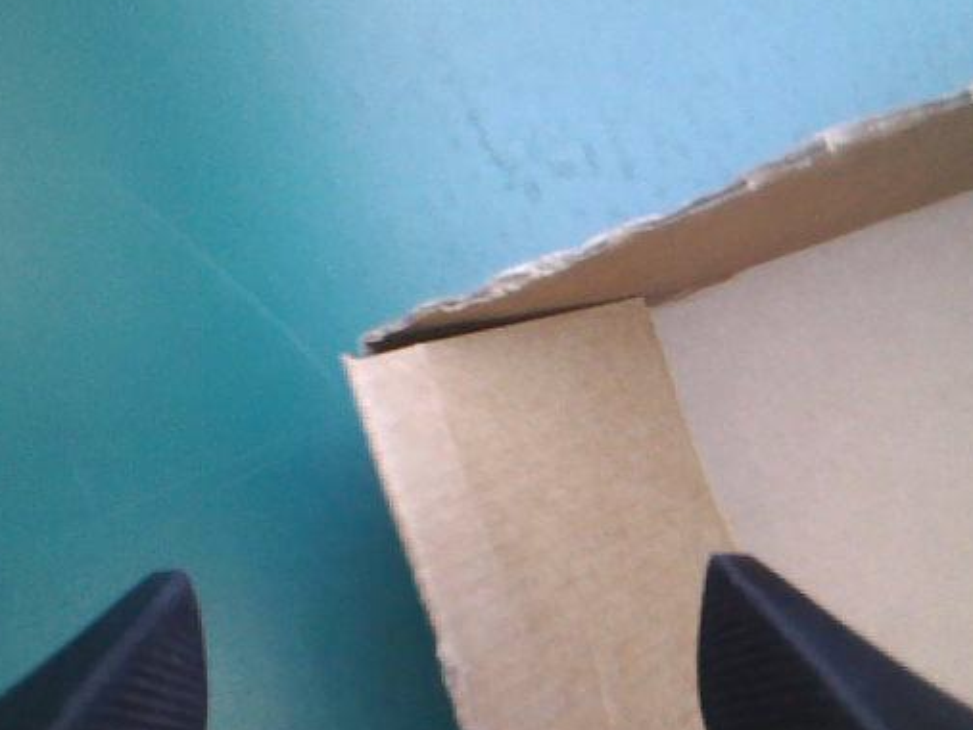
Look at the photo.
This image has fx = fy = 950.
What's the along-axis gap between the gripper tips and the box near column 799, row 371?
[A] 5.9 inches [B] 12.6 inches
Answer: A
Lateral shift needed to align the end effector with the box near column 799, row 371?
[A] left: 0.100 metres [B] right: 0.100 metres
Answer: B
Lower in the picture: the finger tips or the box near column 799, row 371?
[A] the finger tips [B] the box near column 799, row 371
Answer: A
